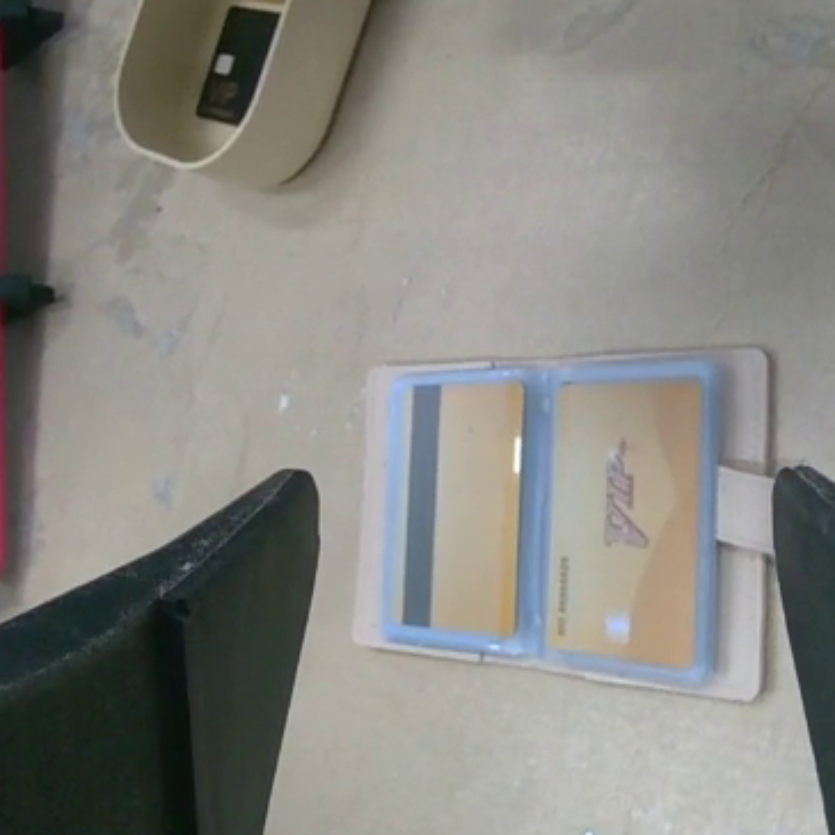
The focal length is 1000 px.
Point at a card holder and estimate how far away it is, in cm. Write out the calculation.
Pixel: (552, 456)
Edges: (549, 662), (553, 365)
Size in the image = √((553 − 549)² + (662 − 365)²) = 297 px
True size ≈ 9.9 cm
Depth = focal length × true size ÷ size in the image = 1000 × 9.9 ÷ 297 = 33.3 cm
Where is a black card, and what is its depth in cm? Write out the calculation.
Pixel: (248, 28)
Edges: (218, 120), (255, 10)
Size in the image = √((255 − 218)² + (120 − 10)²) = 116 px
True size ≈ 5.2 cm
Depth = focal length × true size ÷ size in the image = 1000 × 5.2 ÷ 116 = 44.8 cm
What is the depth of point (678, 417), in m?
0.310
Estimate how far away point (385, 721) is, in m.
0.366
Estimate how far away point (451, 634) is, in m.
0.347
